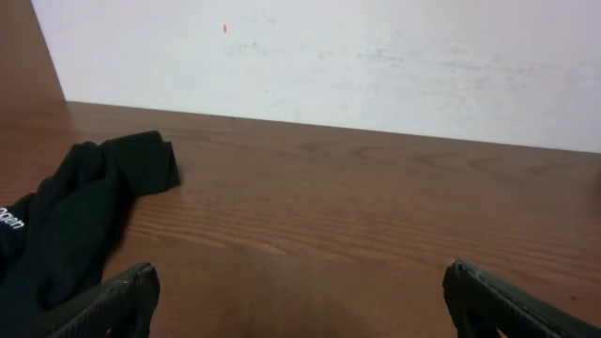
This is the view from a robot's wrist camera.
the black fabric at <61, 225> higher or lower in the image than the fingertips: higher
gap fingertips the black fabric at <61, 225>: 0.27 m
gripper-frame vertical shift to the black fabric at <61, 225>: down by 0.09 m
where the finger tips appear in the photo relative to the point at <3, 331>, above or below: above
